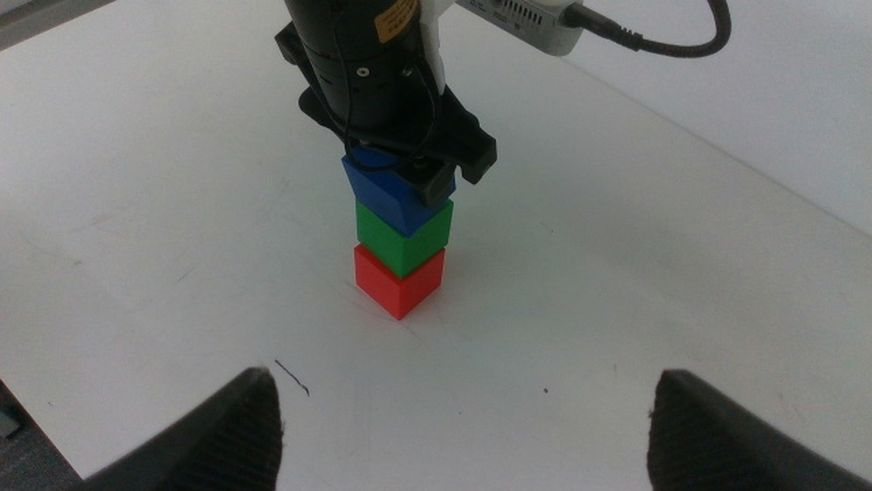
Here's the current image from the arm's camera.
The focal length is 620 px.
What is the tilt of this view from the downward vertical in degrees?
34 deg

